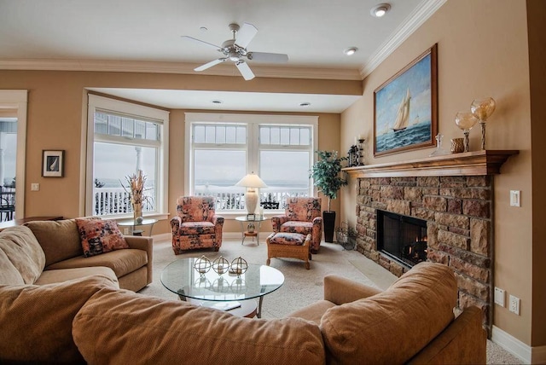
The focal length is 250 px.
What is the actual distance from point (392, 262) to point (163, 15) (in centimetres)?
410

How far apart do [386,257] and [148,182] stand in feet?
14.7

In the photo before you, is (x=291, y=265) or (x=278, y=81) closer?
(x=291, y=265)

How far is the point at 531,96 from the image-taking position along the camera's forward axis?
5.67ft

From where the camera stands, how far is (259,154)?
17.9ft

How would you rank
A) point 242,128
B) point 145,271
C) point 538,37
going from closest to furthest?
1. point 538,37
2. point 145,271
3. point 242,128

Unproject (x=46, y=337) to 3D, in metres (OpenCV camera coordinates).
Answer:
(-0.69, 0.47, 0.77)

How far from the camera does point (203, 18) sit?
291cm

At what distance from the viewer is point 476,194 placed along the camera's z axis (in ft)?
6.73

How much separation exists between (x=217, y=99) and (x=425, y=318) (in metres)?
4.53

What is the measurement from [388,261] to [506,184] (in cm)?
189

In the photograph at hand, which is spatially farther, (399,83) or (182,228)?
(182,228)

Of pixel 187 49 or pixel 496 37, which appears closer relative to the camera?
pixel 496 37

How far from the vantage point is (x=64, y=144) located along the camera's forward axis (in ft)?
13.1

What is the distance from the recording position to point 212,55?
3.78 m

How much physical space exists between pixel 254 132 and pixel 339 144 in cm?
185

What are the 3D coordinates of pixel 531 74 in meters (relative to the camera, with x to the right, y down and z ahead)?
(1.77, -0.74, 1.73)

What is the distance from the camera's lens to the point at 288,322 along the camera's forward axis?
71 cm

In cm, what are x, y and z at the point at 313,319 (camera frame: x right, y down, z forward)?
(23, 78, 145)

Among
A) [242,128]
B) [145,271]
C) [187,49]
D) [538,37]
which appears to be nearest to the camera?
[538,37]

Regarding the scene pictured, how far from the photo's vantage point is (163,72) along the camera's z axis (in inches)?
161

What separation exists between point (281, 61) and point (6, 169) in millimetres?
6329

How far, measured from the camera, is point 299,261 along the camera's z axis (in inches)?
152
